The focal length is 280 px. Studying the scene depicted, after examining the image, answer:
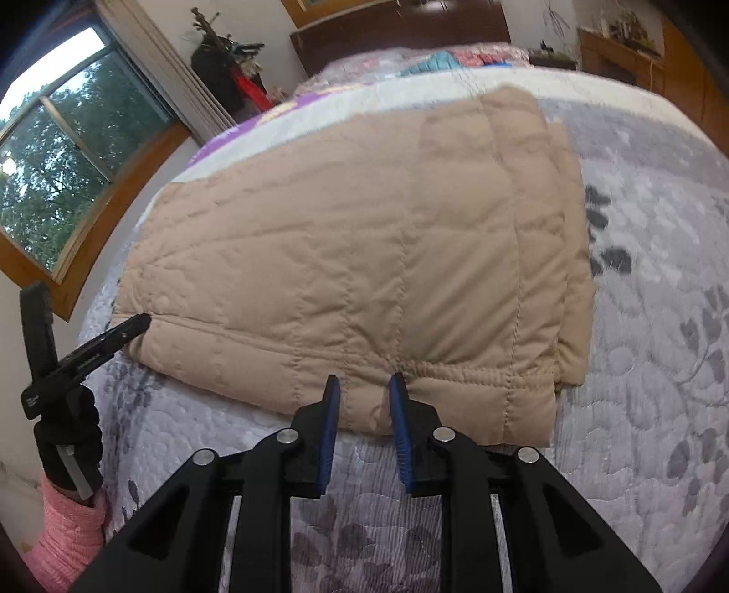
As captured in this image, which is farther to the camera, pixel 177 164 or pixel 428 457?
pixel 177 164

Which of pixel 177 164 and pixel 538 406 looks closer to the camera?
pixel 538 406

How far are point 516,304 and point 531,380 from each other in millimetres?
31

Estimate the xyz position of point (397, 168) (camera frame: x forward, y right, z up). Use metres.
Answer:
(0.145, 0.019, 0.081)

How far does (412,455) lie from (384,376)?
55 mm

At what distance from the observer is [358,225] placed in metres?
0.140

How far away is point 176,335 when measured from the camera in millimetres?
185

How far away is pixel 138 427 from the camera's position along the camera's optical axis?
20.3 centimetres

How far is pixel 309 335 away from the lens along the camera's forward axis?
0.140 metres

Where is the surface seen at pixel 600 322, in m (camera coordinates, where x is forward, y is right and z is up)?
(0.113, 0.130, -0.007)

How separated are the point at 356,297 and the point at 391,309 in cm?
1.8

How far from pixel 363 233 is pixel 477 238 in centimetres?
5.6

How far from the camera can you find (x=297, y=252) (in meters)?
0.153

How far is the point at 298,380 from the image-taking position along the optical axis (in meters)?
0.139

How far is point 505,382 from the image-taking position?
0.325ft

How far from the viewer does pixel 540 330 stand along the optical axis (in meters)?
0.098

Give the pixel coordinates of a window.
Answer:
(59, 174)
